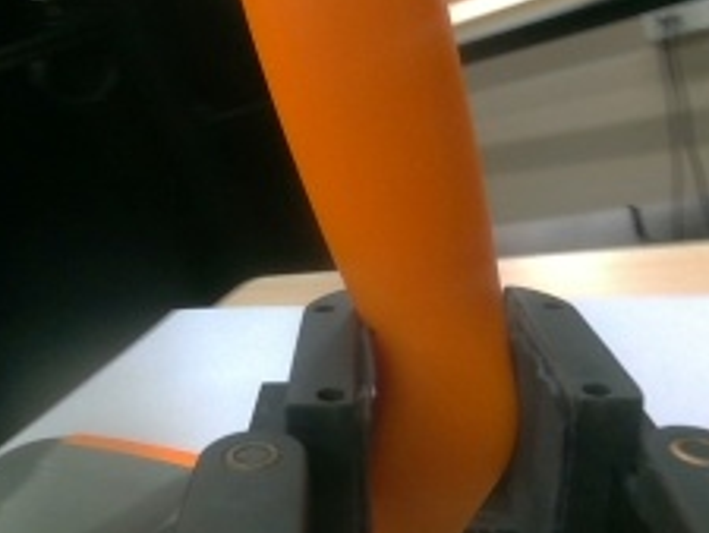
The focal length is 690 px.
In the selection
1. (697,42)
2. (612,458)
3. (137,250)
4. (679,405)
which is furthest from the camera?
(137,250)

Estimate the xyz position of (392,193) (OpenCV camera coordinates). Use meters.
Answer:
(0.005, -0.009, 0.083)

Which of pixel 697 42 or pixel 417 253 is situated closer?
pixel 417 253

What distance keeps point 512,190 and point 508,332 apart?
5.206 ft

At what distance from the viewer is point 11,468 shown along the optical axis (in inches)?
19.12

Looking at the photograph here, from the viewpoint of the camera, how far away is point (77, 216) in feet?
4.651

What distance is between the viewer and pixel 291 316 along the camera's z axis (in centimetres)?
56.7

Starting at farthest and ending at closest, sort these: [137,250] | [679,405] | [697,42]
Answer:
[137,250] → [697,42] → [679,405]

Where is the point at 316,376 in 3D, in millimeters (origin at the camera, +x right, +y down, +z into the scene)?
(-4, 13, 77)

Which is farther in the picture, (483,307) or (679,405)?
(679,405)

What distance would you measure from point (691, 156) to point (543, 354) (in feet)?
4.739

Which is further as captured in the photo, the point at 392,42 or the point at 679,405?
the point at 679,405

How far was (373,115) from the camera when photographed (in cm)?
8.2

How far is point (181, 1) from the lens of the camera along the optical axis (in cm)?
149.0

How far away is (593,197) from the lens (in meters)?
1.511

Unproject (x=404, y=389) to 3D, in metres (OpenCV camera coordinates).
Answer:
(0.006, 0.016, 0.088)

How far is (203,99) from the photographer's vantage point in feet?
5.020

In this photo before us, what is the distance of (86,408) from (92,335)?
0.889m

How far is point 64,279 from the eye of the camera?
1381mm

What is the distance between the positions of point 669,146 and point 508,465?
1440 mm

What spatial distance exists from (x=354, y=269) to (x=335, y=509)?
0.029 m

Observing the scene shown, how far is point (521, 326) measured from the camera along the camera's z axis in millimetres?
91
